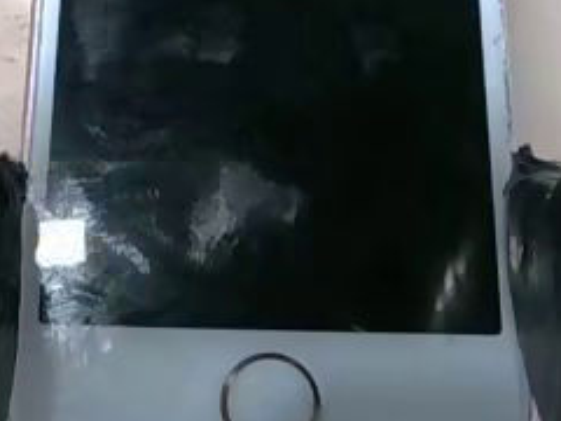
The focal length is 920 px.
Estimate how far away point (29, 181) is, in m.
0.105
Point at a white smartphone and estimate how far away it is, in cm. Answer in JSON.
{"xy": [267, 286], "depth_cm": 10.0}
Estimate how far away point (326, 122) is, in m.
0.105
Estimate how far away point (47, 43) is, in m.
0.110
